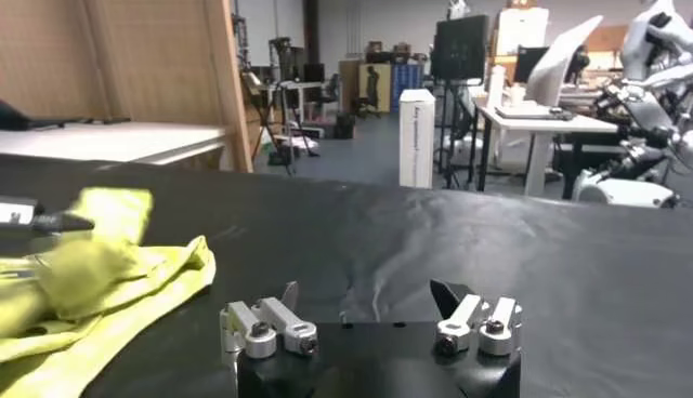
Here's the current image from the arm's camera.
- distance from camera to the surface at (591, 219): 0.483 metres.
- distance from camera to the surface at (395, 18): 6.499 metres.
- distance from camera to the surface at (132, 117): 1.663 metres.
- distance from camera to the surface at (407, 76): 6.875 metres.
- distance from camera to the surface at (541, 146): 1.321 metres.
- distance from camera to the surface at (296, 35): 6.697 metres.
